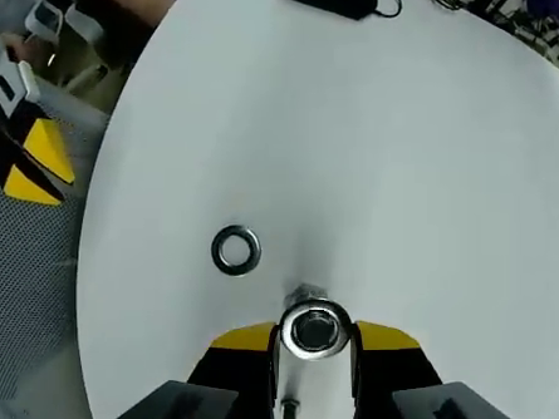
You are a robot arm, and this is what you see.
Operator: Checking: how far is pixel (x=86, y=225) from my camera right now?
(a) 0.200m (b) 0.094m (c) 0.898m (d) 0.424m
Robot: a
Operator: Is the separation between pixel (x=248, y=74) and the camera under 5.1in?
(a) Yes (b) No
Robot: b
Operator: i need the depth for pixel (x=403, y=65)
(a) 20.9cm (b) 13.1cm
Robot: a
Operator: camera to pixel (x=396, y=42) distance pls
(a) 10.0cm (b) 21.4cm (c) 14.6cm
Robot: b
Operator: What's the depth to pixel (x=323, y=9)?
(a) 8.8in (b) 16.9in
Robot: a
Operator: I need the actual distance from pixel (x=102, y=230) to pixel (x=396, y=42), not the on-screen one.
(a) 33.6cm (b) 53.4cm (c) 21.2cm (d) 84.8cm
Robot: a
